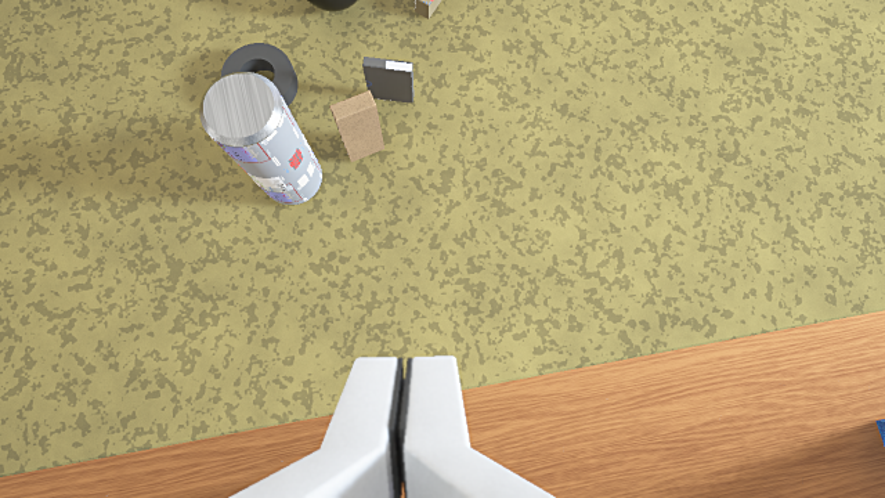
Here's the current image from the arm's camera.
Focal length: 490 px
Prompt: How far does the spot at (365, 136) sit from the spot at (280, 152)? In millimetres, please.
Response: 92 mm.

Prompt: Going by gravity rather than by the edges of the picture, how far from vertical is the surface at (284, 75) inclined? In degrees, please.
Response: 89°.

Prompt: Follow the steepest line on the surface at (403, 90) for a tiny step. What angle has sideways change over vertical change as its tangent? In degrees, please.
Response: 0°.

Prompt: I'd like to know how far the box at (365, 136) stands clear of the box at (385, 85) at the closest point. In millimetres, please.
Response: 37 mm.

